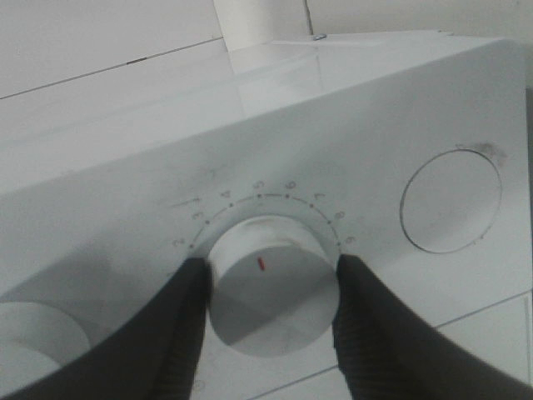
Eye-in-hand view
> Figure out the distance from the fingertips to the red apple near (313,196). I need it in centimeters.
No red apple in this image
> What three-part shift, in the hand's frame, reaches the dial near (271,287)? I need it in centimeters. Positive means right and up and forward.
[+0.1, +0.8, -0.9]
